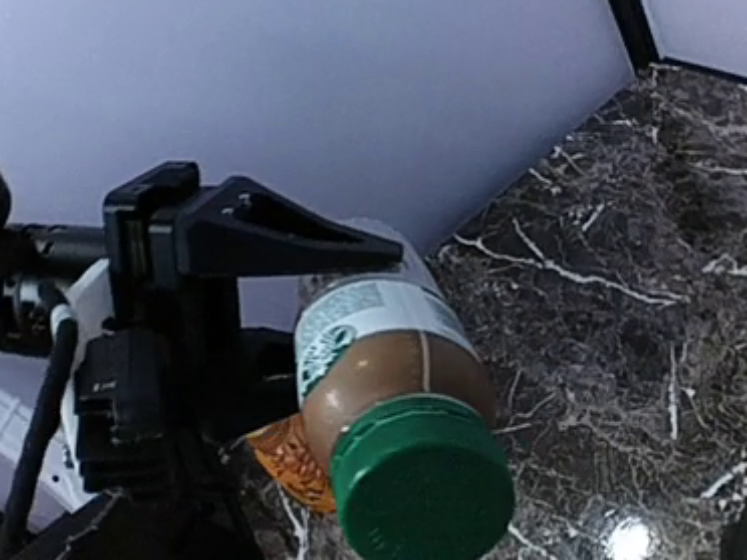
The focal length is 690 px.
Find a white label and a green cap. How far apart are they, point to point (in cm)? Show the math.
White label: at (360, 310), depth ≈ 19.5 cm
Green cap: at (422, 482), depth ≈ 13.5 cm
Difference in the image plane ≈ 3.3 cm
Depth difference = 19.5 − 13.5 = 6.0 cm
Distance = √(difference in the image plane² + depth difference²) = √(3.3² + 6.0²) = 6.8 cm
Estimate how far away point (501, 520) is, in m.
0.14
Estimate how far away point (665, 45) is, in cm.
85.7
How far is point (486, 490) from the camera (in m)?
0.14
